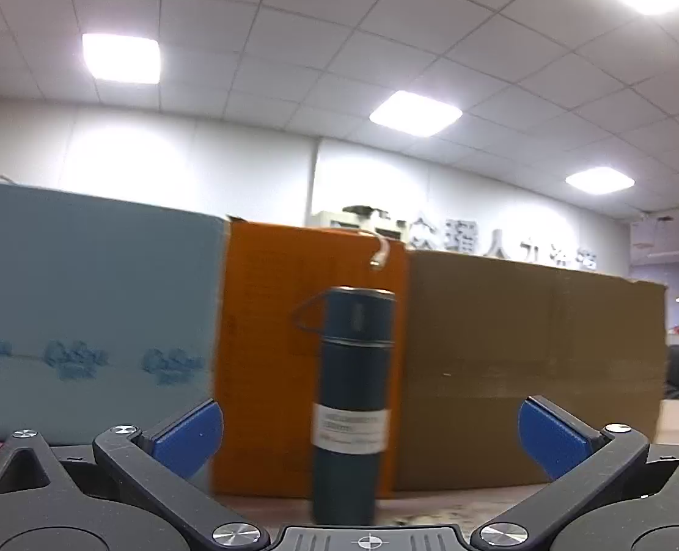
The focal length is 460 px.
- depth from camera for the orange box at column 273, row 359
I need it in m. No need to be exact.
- 0.44 m
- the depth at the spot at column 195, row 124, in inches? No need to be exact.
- 155 in
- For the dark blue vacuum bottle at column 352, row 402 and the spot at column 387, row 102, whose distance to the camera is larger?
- the spot at column 387, row 102
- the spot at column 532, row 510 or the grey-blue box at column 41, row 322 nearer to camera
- the spot at column 532, row 510
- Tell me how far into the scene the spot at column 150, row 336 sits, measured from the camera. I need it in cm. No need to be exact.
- 35 cm
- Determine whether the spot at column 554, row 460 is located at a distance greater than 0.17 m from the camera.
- nope
